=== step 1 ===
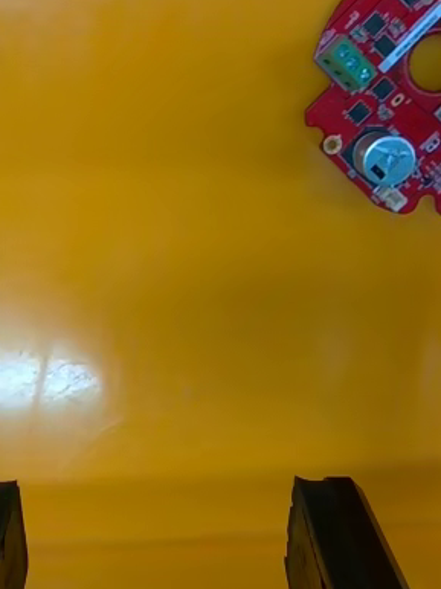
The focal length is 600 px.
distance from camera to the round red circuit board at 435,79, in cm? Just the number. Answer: 19.7
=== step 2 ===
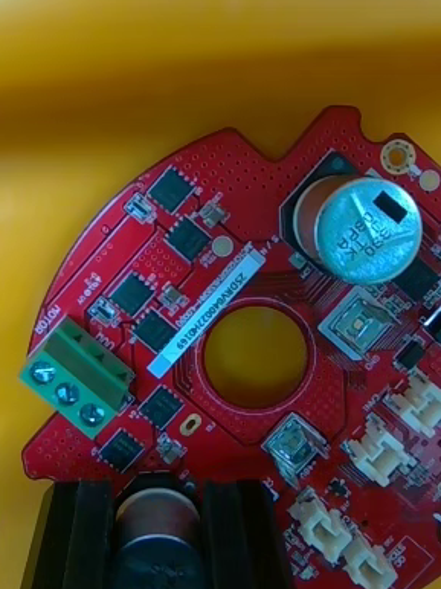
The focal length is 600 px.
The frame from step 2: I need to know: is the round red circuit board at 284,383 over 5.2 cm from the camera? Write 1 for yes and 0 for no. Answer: 1
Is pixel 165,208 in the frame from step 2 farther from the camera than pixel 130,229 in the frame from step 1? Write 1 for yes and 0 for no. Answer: 0
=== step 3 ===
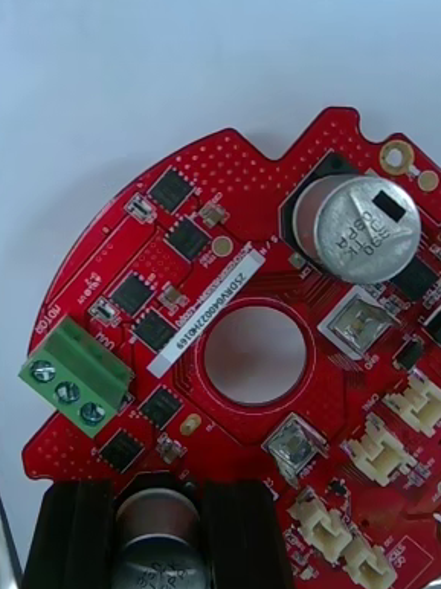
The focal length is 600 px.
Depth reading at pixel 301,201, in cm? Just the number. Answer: 10.1
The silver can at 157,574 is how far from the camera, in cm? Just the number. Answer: 9.6
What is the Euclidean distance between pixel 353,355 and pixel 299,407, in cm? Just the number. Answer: 1.3
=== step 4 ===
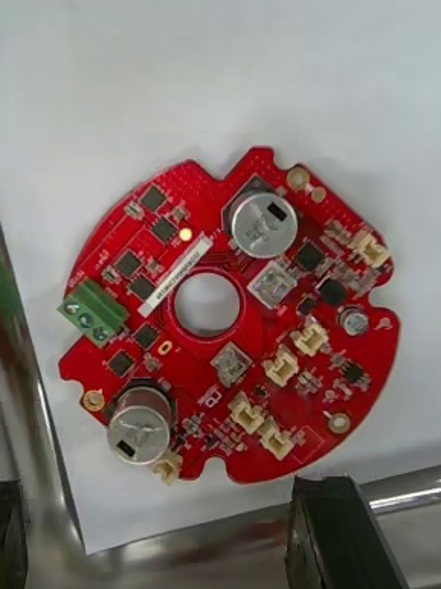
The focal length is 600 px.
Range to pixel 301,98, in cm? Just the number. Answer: 16.1
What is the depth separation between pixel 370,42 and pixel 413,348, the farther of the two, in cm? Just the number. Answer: 3.2
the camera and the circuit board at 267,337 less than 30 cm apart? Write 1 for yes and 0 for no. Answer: 1
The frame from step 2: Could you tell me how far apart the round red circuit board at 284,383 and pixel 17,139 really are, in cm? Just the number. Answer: 6.4
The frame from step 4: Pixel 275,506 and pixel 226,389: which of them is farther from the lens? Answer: pixel 275,506
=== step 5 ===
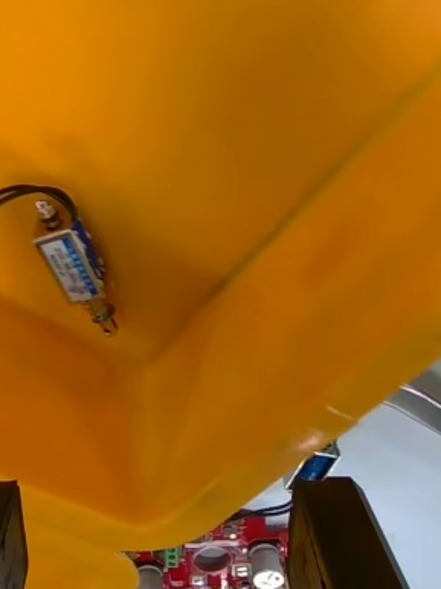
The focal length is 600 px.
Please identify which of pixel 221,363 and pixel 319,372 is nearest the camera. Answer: pixel 319,372
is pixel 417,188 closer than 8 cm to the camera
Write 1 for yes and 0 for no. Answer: 0
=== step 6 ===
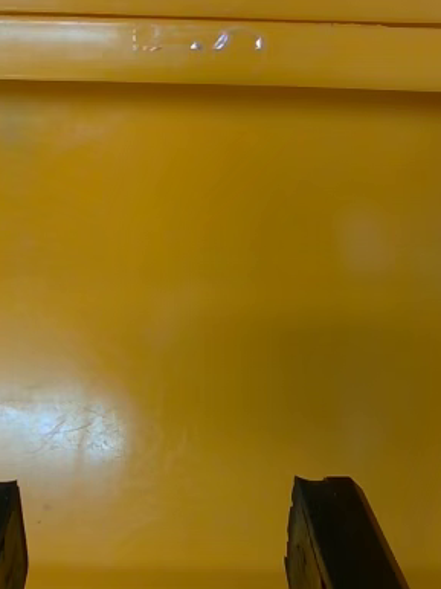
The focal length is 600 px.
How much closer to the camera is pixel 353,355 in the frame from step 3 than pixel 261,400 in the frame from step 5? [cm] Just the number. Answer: 7.2
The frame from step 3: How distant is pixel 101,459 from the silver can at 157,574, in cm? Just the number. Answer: 2.4
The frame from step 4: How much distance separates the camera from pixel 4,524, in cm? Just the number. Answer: 9.4
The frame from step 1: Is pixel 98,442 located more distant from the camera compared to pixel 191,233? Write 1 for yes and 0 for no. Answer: 1
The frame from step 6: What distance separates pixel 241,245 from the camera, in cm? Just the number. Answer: 23.0
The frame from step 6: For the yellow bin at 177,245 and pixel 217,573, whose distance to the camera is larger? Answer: pixel 217,573
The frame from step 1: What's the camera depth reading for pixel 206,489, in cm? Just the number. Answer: 28.3
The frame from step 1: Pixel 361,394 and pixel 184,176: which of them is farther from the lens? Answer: pixel 361,394
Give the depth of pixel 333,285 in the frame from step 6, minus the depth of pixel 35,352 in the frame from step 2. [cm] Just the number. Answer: 14.2
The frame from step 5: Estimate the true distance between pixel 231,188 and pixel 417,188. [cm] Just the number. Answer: 5.8
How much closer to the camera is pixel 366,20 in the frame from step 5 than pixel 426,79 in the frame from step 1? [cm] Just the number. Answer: 3.1
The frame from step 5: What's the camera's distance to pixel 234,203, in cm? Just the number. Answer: 20.1
